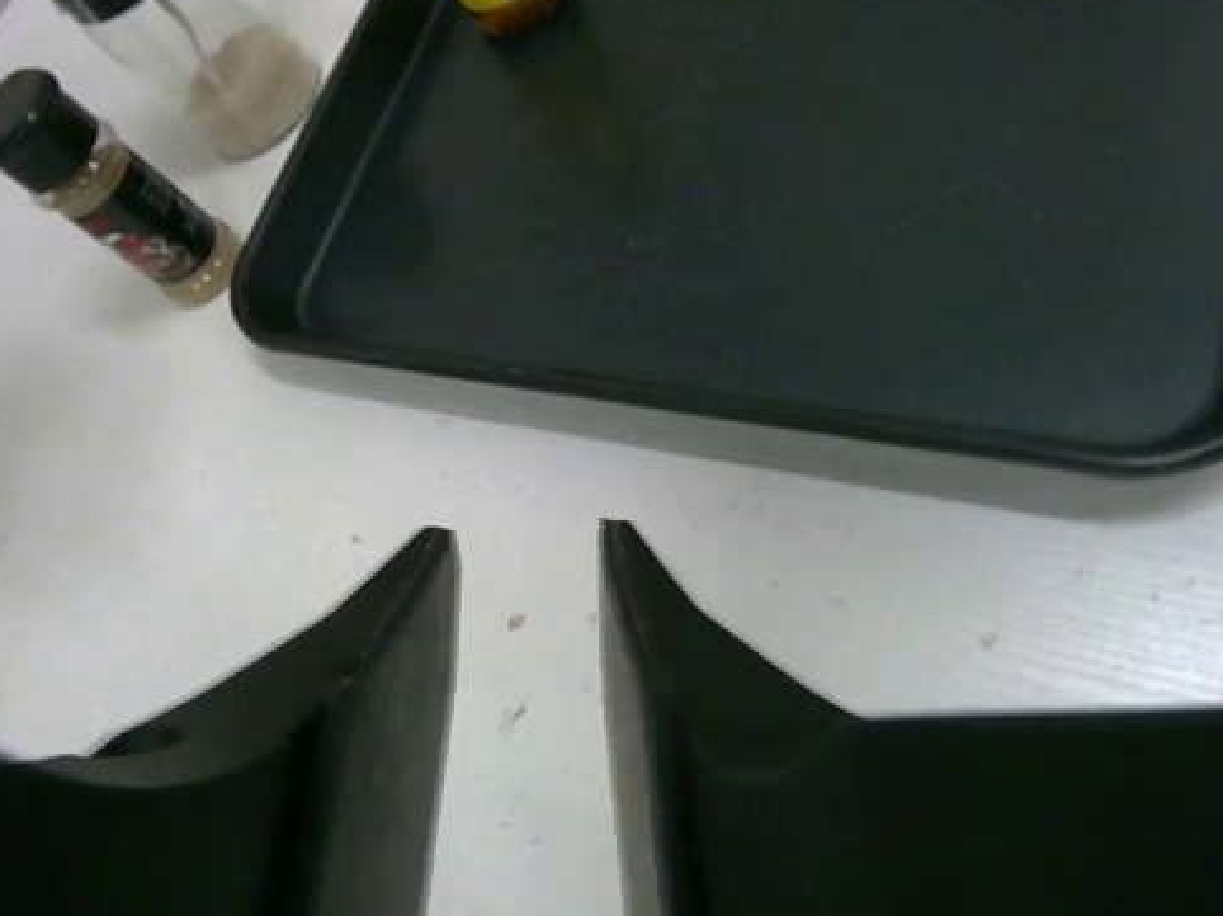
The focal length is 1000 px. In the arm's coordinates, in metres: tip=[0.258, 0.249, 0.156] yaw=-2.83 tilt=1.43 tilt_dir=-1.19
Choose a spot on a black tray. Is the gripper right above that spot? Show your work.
Black tray: at (919, 128)
Where the gripper would land: (766, 738)
Gap right in the picture: about 0.073 m
Gap up in the picture: about 0.176 m
Picture right, in the arm's axes = (cos(yaw), sin(yaw)) = (cos(-2.83), sin(-2.83)) = (-0.952, -0.307)
Picture up, in the arm's axes = (-sin(yaw), cos(yaw)) = (0.307, -0.952)
Move = gap right * picture right + gap up * picture up = 0.073 * (-0.952, -0.307) + 0.176 * (0.307, -0.952) = (-0.015, -0.190) m
Target = tip + move = (0.258, 0.249) + (-0.015, -0.190) = (0.243, 0.059) m
Distance to move = sqrt((-0.015)^2 + (-0.190)^2) = 0.191 m
Lined up (within 0.02 m)? 0.191 >= 0.02, so no
